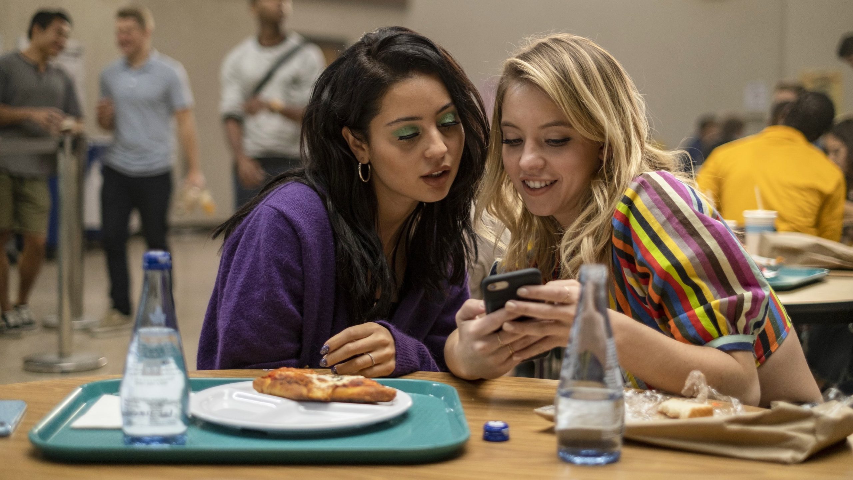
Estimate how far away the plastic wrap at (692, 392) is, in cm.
123.8
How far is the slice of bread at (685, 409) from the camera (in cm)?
111.1
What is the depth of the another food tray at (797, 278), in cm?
240.2
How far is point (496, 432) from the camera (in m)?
1.060
